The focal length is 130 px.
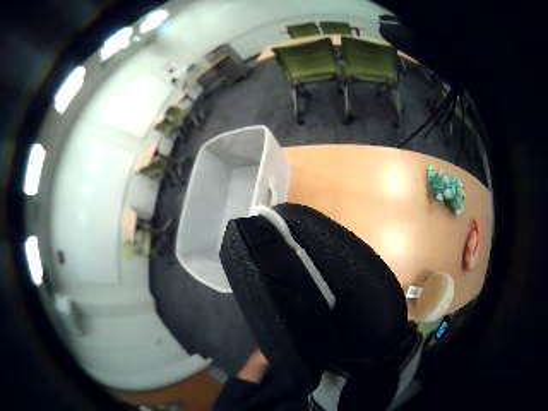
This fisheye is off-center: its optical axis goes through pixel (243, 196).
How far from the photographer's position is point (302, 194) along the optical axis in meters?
0.357

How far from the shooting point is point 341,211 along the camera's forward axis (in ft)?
0.951

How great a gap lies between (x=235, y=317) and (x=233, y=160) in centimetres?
152.3

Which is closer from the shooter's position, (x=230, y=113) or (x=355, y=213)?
(x=355, y=213)

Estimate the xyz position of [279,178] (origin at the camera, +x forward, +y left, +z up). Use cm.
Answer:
(32.8, -9.2, 4.5)

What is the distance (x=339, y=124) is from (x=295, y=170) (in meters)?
1.190

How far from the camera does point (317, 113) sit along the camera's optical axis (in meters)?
1.163

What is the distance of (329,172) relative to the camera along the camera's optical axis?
1.086 ft

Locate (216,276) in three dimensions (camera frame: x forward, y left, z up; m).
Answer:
(0.276, 0.063, -0.187)

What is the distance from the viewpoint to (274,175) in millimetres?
300

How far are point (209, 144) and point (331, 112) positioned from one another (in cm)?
145.0

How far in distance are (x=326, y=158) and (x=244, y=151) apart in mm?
248

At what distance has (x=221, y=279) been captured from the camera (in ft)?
0.852

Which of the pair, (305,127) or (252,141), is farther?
(305,127)

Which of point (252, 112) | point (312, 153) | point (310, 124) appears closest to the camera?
point (312, 153)

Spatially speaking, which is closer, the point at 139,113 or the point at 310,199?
the point at 310,199

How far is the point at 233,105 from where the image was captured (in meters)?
2.003

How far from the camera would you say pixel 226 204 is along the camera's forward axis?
1.497ft

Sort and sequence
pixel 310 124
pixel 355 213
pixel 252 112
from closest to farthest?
pixel 355 213
pixel 310 124
pixel 252 112

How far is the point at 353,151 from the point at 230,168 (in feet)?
1.335

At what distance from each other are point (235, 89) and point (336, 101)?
76.48 inches

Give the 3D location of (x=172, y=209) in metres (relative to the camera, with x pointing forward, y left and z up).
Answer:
(2.035, 1.185, -0.219)

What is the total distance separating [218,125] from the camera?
2028 millimetres
